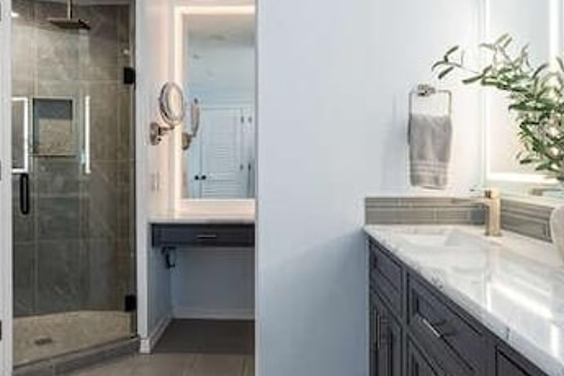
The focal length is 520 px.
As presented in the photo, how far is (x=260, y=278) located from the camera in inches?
92.3

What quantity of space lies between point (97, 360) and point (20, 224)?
1321 millimetres

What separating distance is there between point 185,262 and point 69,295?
0.88 m

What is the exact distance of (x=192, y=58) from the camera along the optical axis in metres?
3.80

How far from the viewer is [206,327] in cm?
370

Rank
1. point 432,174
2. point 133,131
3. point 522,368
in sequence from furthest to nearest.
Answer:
point 133,131 > point 432,174 > point 522,368

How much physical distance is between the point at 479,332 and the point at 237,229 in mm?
2289

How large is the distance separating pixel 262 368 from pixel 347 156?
3.36 feet

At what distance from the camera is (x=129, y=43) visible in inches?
130

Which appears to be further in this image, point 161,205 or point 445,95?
point 161,205

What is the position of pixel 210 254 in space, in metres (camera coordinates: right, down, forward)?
(-0.54, 0.49, 3.89)

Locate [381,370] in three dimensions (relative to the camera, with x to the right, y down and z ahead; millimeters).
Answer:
(378, 695, 2050)

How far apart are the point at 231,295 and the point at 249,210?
2.22ft

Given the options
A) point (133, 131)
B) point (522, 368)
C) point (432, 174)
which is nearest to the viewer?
point (522, 368)

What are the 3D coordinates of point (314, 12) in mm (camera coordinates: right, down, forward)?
(142, -779, 2293)

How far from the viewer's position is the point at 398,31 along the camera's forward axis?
230cm

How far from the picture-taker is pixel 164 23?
11.9 ft

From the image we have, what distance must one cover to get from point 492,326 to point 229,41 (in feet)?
10.4

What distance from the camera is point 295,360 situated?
93.6 inches

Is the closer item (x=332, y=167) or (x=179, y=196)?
(x=332, y=167)

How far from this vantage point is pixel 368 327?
233 centimetres

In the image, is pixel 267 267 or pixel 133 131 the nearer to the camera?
pixel 267 267

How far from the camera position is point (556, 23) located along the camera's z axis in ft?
5.78
